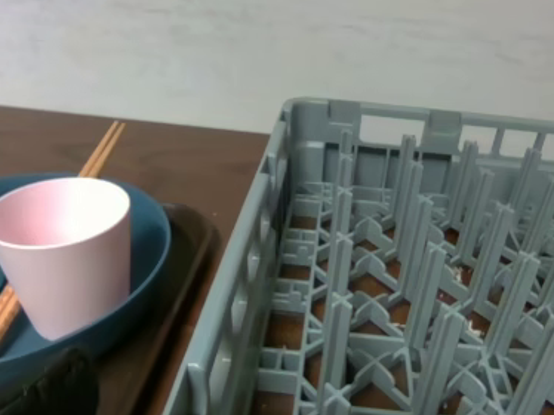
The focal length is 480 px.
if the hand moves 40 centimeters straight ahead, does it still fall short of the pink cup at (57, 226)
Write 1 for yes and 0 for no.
0
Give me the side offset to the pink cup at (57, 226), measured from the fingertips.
17.2 centimeters left
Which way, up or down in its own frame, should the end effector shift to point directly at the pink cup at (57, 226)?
down
